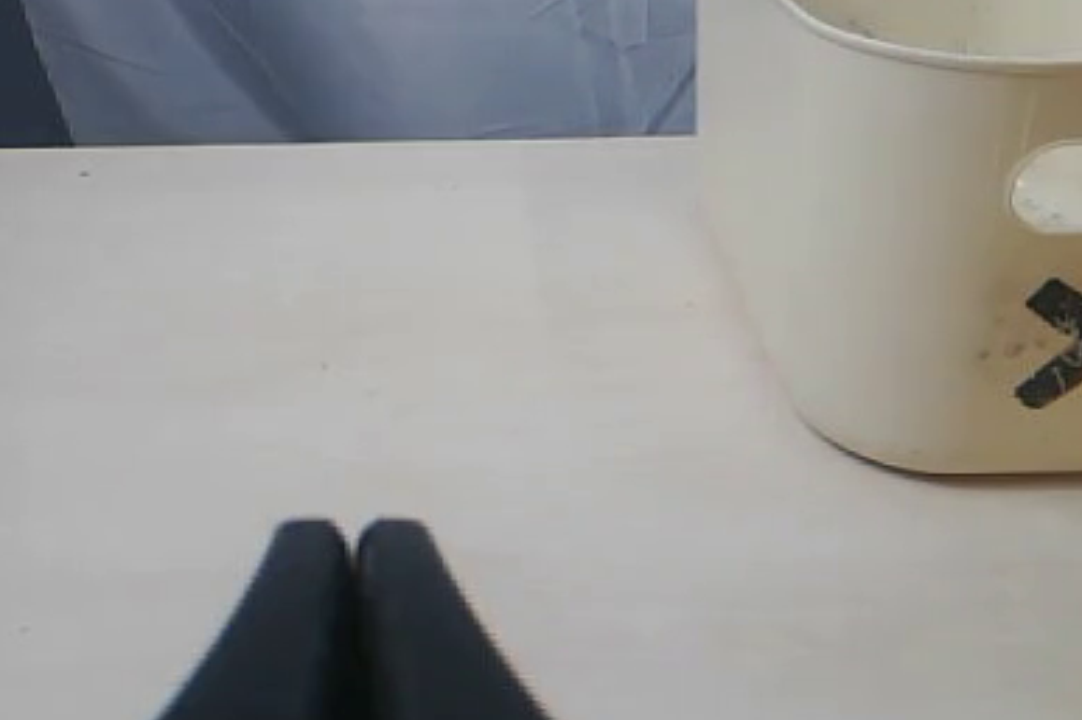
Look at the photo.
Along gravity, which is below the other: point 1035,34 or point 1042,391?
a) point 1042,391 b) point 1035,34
a) point 1042,391
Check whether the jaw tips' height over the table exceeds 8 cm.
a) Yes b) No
a) Yes
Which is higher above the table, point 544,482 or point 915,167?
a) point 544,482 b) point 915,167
b) point 915,167
